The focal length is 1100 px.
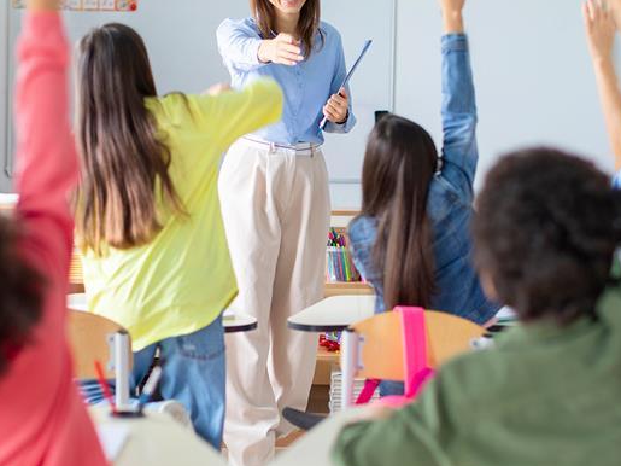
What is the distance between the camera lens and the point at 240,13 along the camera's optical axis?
18.3 feet

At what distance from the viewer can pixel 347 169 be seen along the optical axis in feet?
18.7

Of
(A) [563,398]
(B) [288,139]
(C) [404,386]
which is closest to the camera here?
(A) [563,398]

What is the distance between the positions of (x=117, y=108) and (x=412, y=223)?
653 mm

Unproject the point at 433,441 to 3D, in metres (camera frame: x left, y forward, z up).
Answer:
(-0.15, 1.31, -0.25)

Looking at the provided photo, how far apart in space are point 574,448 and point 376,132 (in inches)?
44.3

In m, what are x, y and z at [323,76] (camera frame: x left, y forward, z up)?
(-0.04, 3.57, 0.51)

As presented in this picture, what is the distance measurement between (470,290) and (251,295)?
128cm

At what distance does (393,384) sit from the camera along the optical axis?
235 cm

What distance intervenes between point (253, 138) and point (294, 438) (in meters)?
1.09

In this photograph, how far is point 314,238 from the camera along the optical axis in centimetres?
357

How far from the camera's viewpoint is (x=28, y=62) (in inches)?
56.8

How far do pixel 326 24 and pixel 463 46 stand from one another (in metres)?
1.55

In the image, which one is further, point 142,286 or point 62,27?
point 142,286

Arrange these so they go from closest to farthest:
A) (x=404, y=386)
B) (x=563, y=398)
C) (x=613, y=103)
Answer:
(x=563, y=398), (x=613, y=103), (x=404, y=386)

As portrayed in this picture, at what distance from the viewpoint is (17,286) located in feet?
4.07

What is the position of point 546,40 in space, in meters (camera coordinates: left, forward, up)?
(-1.21, 5.60, 0.98)

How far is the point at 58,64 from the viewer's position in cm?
145

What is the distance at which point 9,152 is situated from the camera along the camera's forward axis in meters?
5.65

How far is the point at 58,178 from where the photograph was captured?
1434 mm

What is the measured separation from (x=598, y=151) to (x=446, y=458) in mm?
4656

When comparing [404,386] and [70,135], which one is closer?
[70,135]

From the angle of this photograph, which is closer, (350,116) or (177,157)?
(177,157)
